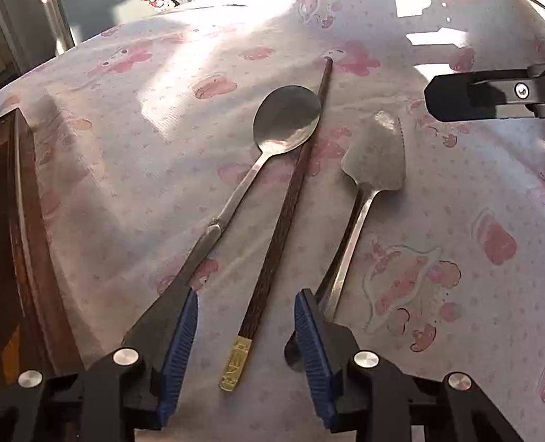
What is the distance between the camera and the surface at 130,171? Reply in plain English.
The estimated depth of the surface at 130,171 from the camera is 6.8 in.
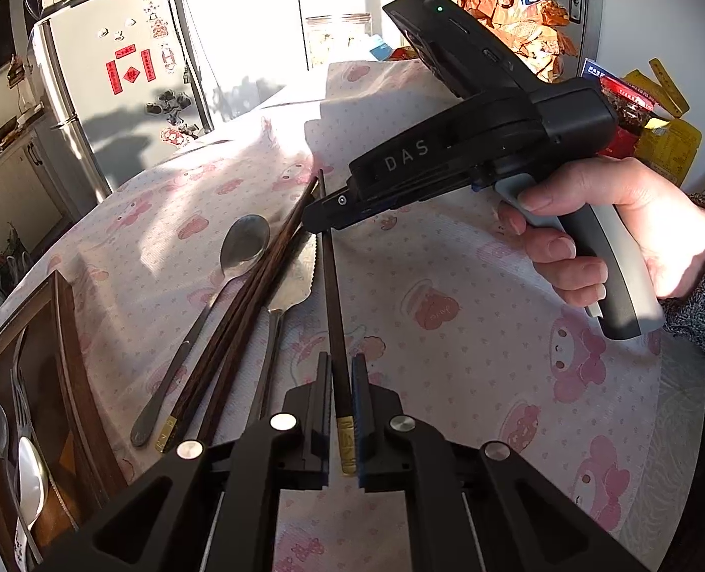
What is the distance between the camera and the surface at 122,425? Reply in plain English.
The estimated depth of the surface at 122,425 from the camera is 5.3 in.
